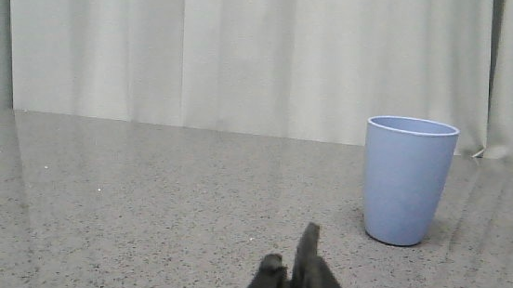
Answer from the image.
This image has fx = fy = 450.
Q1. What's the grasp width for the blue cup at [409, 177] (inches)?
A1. 2.7 in

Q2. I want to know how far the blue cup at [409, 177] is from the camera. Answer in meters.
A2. 0.378 m

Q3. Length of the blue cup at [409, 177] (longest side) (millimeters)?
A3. 123 mm

